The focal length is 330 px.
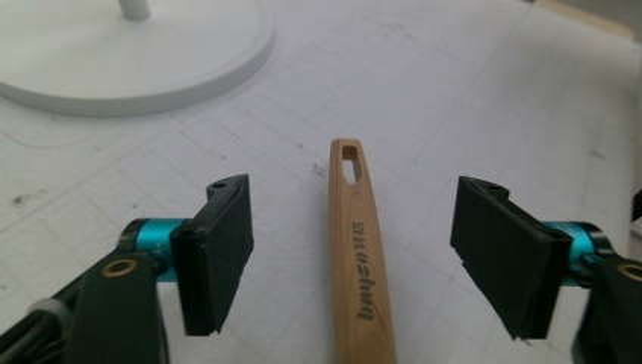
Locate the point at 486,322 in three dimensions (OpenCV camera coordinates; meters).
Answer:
(0.074, 0.063, 0.146)

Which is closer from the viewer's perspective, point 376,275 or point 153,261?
point 153,261

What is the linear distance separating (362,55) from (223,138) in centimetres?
14.1

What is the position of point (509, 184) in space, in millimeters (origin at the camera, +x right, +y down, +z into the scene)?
(115, 1, 199)

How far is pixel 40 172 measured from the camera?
167mm

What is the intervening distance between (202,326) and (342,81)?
20.6 cm

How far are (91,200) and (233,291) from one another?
0.118 m

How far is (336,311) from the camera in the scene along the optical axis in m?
0.127

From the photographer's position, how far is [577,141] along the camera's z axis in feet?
0.767

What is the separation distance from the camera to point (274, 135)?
201 mm

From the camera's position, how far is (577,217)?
7.46 inches

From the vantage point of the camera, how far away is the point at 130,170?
0.569 ft

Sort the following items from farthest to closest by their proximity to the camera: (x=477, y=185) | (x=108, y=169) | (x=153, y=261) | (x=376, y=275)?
(x=108, y=169)
(x=376, y=275)
(x=477, y=185)
(x=153, y=261)

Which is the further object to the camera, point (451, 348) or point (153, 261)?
point (451, 348)

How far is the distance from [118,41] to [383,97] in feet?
0.618

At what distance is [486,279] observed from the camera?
87 mm

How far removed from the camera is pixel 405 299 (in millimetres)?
148

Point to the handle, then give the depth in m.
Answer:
[362, 279], 0.128 m
